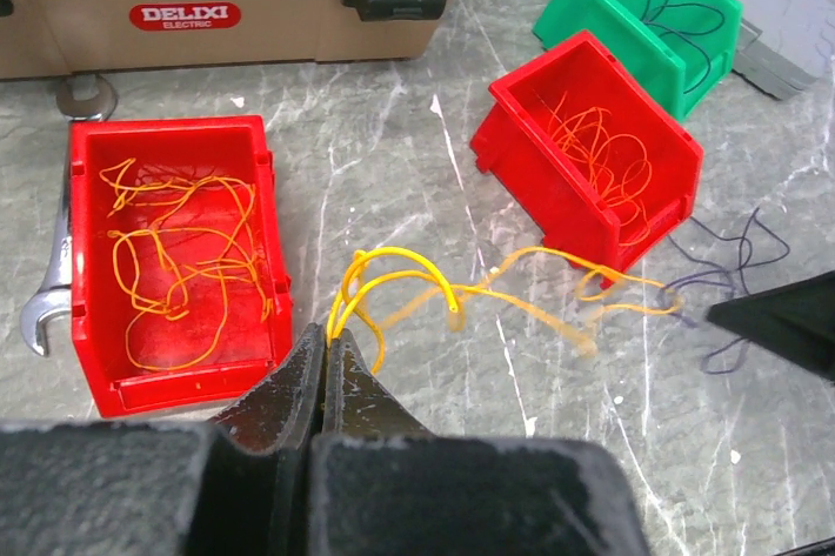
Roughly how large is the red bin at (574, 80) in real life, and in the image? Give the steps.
Real size: about 18.6 cm
Edges: (514, 72), (660, 239)
Apparent size = sqrt((660 - 514)^2 + (239 - 72)^2) = 222 px
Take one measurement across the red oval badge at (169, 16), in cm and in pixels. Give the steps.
Real size: about 7.9 cm
Edges: (129, 18), (240, 14)
Apparent size = sqrt((240 - 129)^2 + (18 - 14)^2) = 111 px
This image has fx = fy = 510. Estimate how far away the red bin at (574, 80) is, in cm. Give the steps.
Depth = focal length * real size / apparent size = 510 * 18.6 / 222 = 42.7 cm
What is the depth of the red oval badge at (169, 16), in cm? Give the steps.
Depth = focal length * real size / apparent size = 510 * 7.9 / 111 = 36.3 cm
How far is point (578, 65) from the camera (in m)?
0.433
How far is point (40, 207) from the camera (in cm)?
37.3
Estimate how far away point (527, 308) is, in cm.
41.6
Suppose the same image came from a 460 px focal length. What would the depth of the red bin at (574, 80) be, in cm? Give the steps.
Depth = focal length * real size / apparent size = 460 * 18.6 / 222 = 38.5 cm
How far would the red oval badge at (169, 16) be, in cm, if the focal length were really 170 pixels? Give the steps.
Depth = focal length * real size / apparent size = 170 * 7.9 / 111 = 12.1 cm
